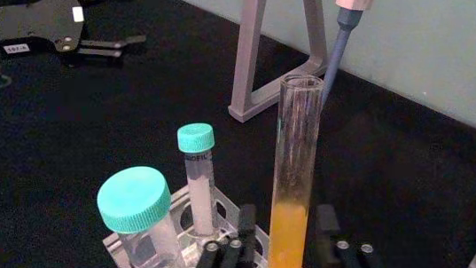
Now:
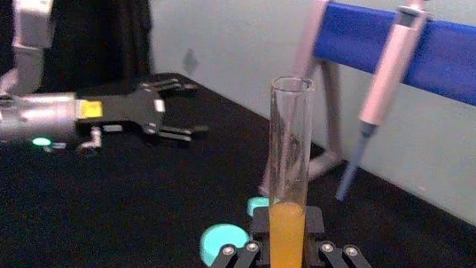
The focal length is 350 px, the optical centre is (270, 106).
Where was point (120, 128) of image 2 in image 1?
[26, 47]
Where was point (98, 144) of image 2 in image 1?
out of view
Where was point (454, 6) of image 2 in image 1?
out of view
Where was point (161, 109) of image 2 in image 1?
[81, 19]
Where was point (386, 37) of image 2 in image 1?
out of view
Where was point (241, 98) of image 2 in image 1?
[212, 5]
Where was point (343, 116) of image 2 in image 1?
[328, 14]
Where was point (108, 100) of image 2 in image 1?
[5, 12]
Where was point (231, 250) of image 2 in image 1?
on the gripper
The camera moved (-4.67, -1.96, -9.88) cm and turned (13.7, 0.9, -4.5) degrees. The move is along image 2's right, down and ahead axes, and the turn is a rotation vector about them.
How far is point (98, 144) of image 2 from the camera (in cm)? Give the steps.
Match in image 1: out of view, so can't triangulate
Estimated depth: about 39.0 cm
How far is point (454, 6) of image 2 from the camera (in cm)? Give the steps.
Match in image 1: out of view, so can't triangulate
Estimated depth: about 41.9 cm
